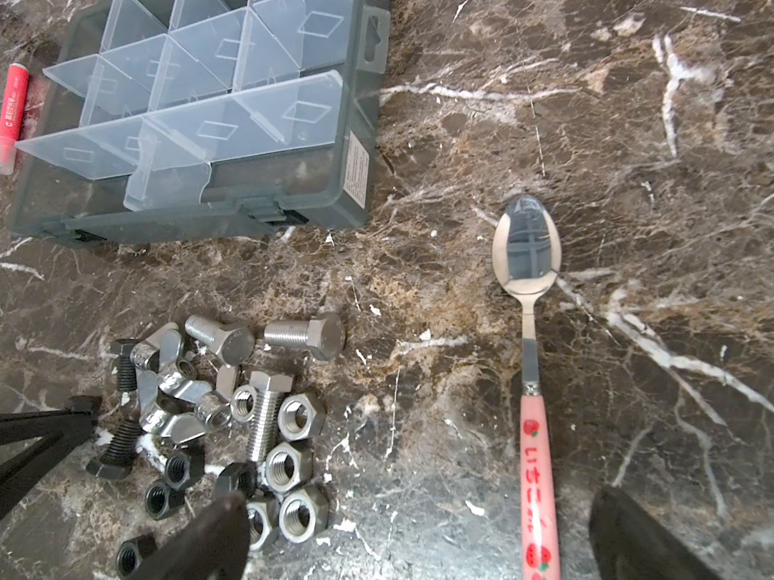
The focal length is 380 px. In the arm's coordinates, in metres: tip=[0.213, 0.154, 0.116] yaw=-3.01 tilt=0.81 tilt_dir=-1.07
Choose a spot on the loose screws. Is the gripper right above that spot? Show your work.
Loose screws: at (303, 334)
Spot straight below the gripper: (494, 458)
Offset right in the picture ≈ -0.106 m
Offset up in the picture ≈ 0.062 m
Picture right, in the arm's axes = (cos(yaw), sin(yaw)) = (cos(-3.01), sin(-3.01)) = (-0.991, -0.131)
Picture up, in the arm's axes = (-sin(yaw), cos(yaw)) = (0.131, -0.991)
Move = offset right * picture right + offset up * picture up = -0.106 * (-0.991, -0.131) + 0.062 * (0.131, -0.991) = (0.113, -0.048) m
Goal = tip + move = (0.213, 0.154) + (0.113, -0.048) = (0.326, 0.106) m
Length of the move = sqrt(0.113^2 + (-0.048)^2) = 0.123 m
Lined up (within 0.02 m)? 0.123 >= 0.02, so no
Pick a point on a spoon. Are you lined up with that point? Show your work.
Spoon: at (533, 427)
Spot straight below the gripper: (494, 458)
Offset right in the picture ≈ 0.021 m
Offset up in the picture ≈ 0.014 m
Picture right, in the arm's axes = (cos(yaw), sin(yaw)) = (cos(-3.01), sin(-3.01)) = (-0.991, -0.131)
Picture up, in the arm's axes = (-sin(yaw), cos(yaw)) = (0.131, -0.991)
Move = offset right * picture right + offset up * picture up = 0.021 * (-0.991, -0.131) + 0.014 * (0.131, -0.991) = (-0.019, -0.017) m
Goal = tip + move = (0.213, 0.154) + (-0.019, -0.017) = (0.194, 0.137) m
Length of the move = sqrt((-0.019)^2 + (-0.017)^2) = 0.025 m
Lined up (within 0.02 m)? 0.025 >= 0.02, so no
